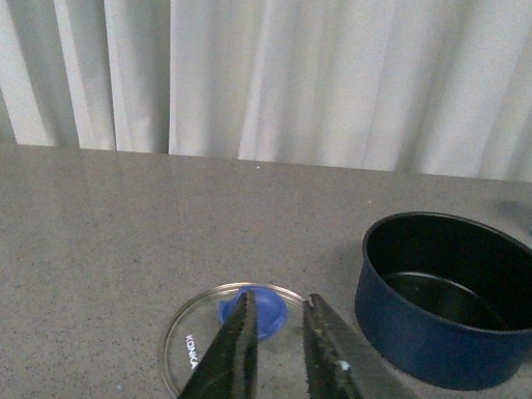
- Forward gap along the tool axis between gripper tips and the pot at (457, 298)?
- 268 millimeters or so.
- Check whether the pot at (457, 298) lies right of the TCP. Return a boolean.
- true
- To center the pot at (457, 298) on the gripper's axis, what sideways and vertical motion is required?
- It's 232 millimeters right and 231 millimeters down.
